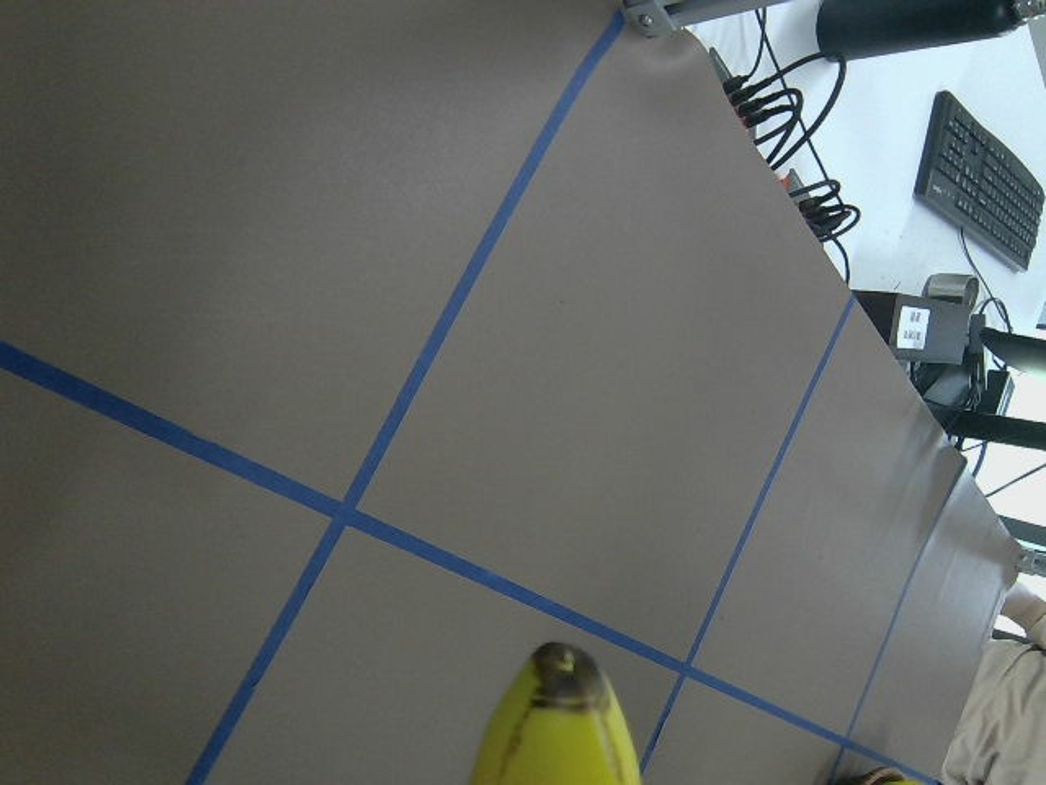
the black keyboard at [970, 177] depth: 1084 millimeters.
